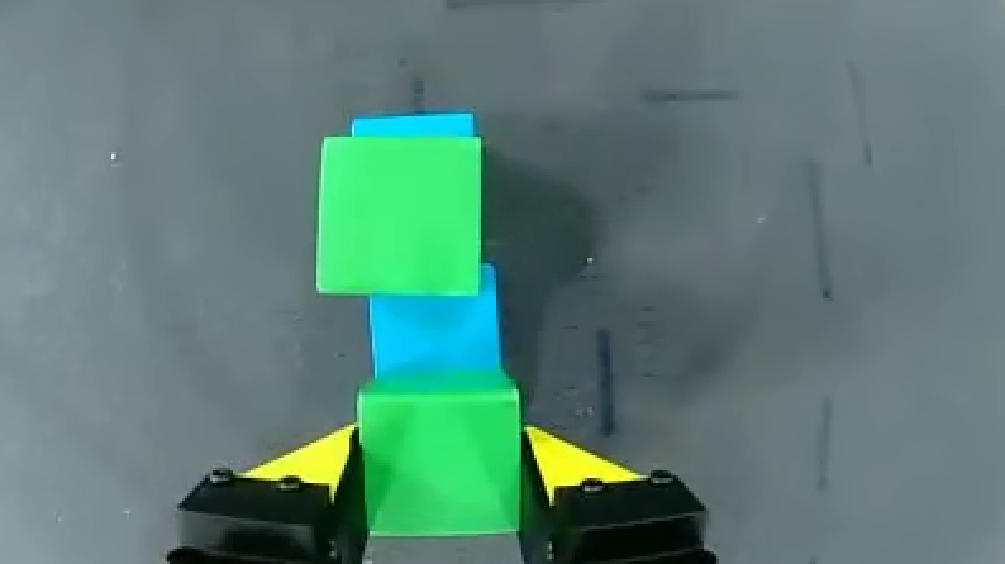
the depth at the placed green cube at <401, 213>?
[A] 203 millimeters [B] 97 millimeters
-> [B]
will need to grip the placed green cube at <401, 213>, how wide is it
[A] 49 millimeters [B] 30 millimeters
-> [B]
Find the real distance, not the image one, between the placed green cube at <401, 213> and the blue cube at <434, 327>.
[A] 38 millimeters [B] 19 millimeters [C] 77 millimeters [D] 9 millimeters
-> [A]
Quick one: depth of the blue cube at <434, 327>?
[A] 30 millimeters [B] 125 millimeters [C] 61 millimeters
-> [B]
